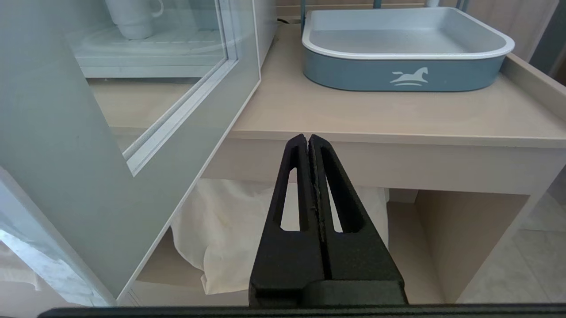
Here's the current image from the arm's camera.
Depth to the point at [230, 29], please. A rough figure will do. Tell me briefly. About 40 centimeters from the camera.
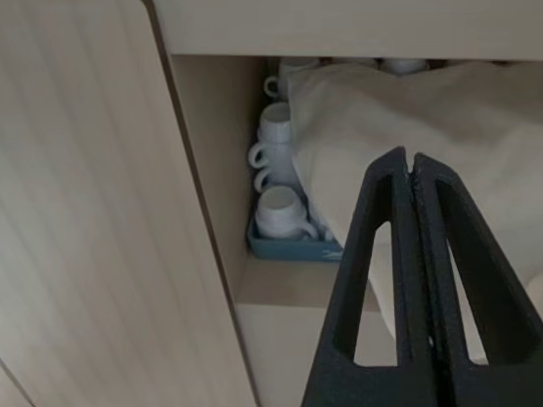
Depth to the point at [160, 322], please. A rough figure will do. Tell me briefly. About 92 centimeters from the camera.
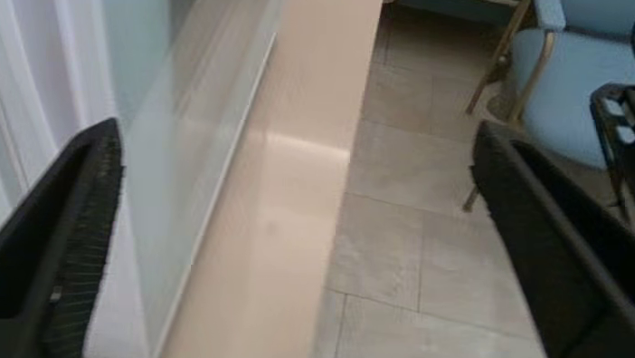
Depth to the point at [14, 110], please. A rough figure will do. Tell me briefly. About 18 centimeters from the camera.
